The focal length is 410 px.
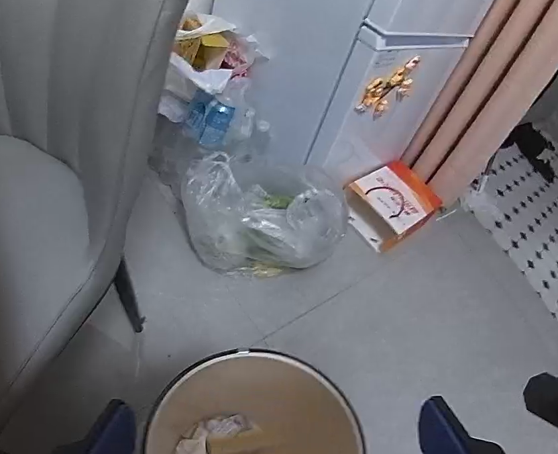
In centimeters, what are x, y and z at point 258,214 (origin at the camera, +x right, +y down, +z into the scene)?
(-4.4, -2.7, 89.3)

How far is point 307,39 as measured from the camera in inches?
34.01

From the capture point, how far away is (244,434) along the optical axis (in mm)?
586

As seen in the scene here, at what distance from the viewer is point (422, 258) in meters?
1.215

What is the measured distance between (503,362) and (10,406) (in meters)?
1.219

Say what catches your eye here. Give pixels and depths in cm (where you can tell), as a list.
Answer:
- clear plastic bag (262, 219)
- round cream trash bin (343, 428): 43.8 cm
- grey padded chair (41, 132): 52.6 cm
- orange box (393, 203): 115.6 cm

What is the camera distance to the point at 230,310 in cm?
94.2

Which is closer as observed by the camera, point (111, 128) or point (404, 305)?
point (111, 128)

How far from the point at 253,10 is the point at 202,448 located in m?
0.966

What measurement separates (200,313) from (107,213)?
54.4 centimetres

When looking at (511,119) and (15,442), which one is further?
(511,119)

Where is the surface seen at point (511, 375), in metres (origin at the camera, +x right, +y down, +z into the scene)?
(0.703, 0.416, 1.037)

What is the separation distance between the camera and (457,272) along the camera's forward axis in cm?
122.3

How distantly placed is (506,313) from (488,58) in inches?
31.15

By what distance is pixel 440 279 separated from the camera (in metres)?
1.184

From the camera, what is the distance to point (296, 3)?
0.835 metres

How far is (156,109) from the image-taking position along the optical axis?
1.179ft

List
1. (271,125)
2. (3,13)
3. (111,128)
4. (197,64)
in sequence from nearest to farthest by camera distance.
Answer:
(111,128), (3,13), (197,64), (271,125)
